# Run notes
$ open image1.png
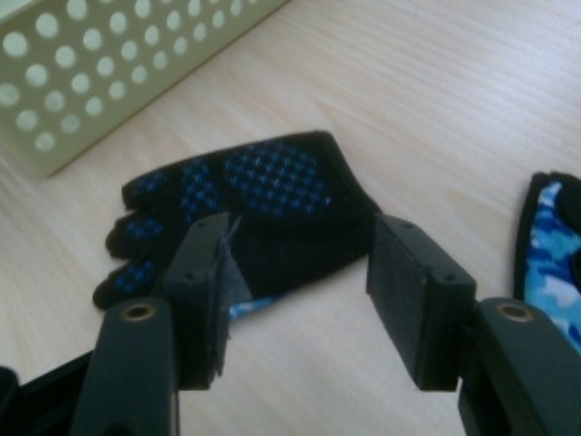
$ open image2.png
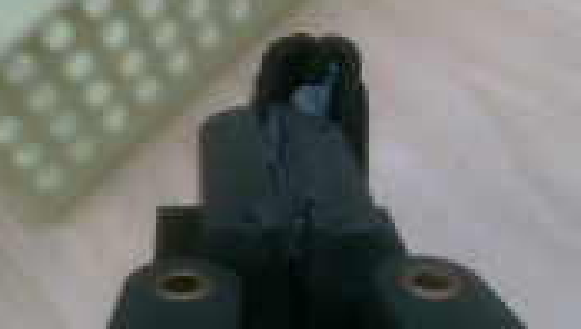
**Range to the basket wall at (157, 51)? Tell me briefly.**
Estimated at 23.6 cm.

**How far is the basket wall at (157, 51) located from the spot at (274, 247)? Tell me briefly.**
About 16.9 cm.

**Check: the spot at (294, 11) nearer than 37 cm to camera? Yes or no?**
Yes.

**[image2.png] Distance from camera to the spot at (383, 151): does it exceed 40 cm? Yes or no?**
No.

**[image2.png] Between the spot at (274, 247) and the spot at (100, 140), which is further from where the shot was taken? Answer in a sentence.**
The spot at (100, 140) lies farther out.

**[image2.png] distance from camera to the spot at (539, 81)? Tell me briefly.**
Close to 24.5 cm.

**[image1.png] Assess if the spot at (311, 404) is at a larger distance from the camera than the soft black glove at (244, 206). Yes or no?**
No.

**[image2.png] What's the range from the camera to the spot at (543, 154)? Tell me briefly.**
23.3 cm.

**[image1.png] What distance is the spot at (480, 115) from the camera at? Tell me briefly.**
Close to 22.2 cm.

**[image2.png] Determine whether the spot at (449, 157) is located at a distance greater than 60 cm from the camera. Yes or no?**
No.

